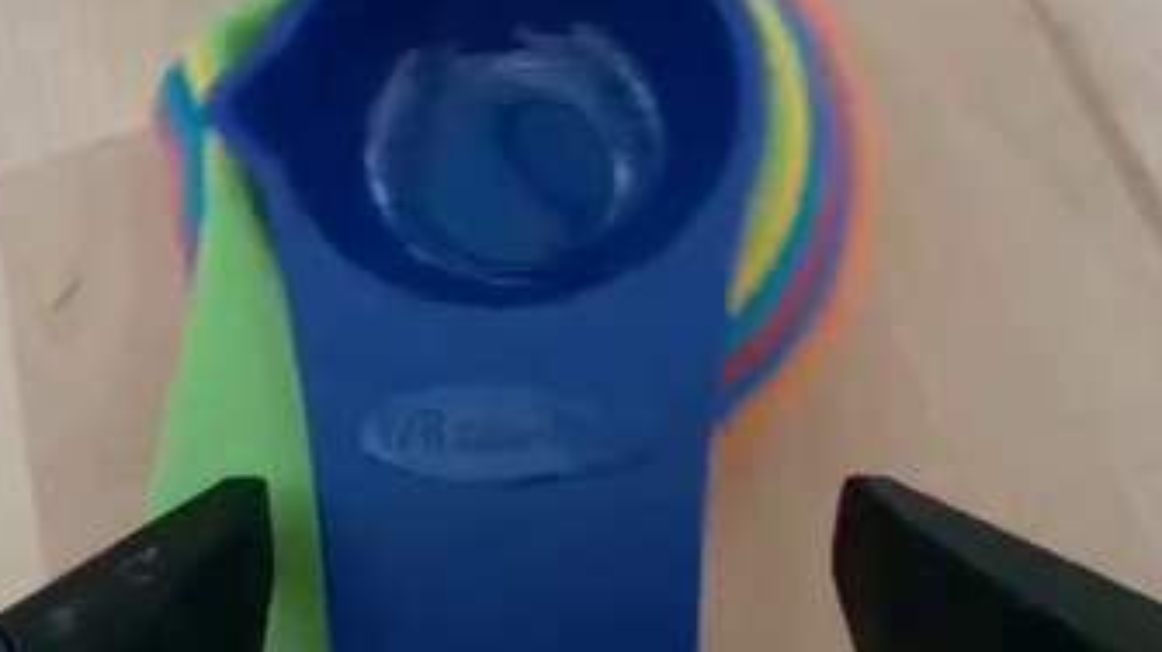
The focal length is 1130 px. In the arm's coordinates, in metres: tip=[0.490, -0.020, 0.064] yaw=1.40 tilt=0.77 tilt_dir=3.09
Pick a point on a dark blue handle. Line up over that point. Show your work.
Dark blue handle: at (501, 622)
Spot straight below the gripper: (560, 546)
Error right in the image ≈ -0.006 m
Error up in the image ≈ -0.007 m
Image right, in the arm's axes = (cos(yaw), sin(yaw)) = (cos(1.40), sin(1.40)) = (0.170, 0.985)
Image up, in the arm's axes = (-sin(yaw), cos(yaw)) = (-0.985, 0.170)
Move = error right · image right + error up · image up = -0.006 · (0.170, 0.985) + (-0.007) · (-0.985, 0.170) = (0.006, -0.007) m
Target = tip + move = (0.490, -0.020) + (0.006, -0.007) = (0.496, -0.027) m
Distance to move = √(0.006² + (-0.007)²) = 0.009 m
Already lined up (within 0.02 m)? 0.009 < 0.02, so yes
